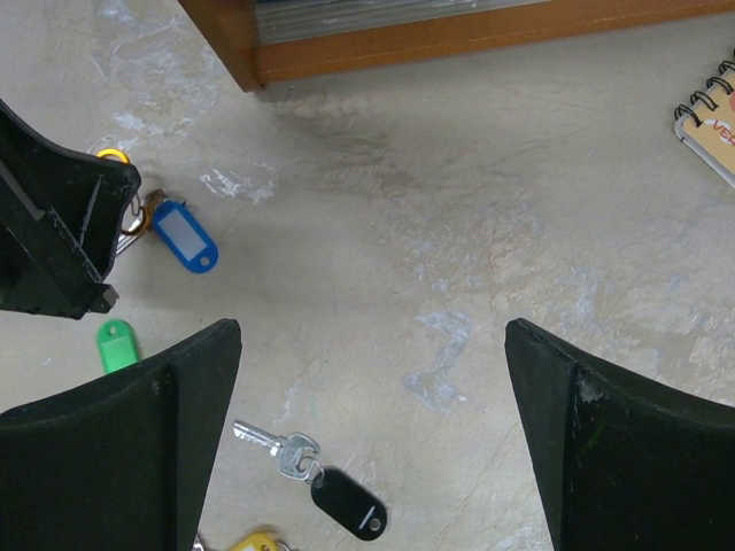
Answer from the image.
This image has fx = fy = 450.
Query: If a cloth is pulled across the picture starting from the right edge, which gets covered first: the green-tagged key at pixel <115, 344> or the black-tagged silver key at pixel <348, 503>?
1: the green-tagged key
2: the black-tagged silver key
Result: 2
Query: Dragging the mouse pointer from the black-tagged silver key at pixel <348, 503> to the green-tagged key at pixel <115, 344> in this image, which way would it move, right or left?
1: right
2: left
Result: 2
